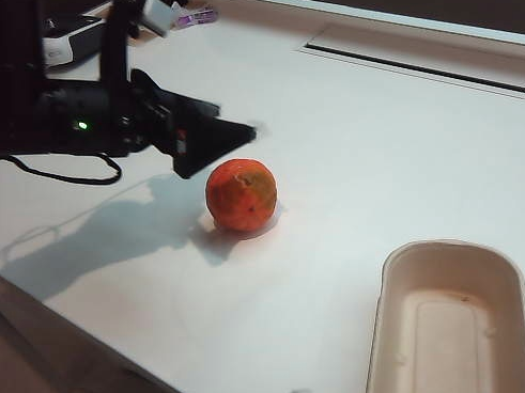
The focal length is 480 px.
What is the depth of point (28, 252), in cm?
52.4
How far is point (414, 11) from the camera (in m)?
0.83
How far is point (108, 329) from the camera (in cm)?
44.5
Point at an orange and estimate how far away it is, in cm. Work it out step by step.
Location: (242, 185)
Opposite edges: (205, 195), (276, 195)
Span in pixels = 276 - 205 = 71 px
True span ≈ 7.1 cm
Distance = focal length × true span / span in pixels = 480 × 7.1 / 71 = 48.0 cm
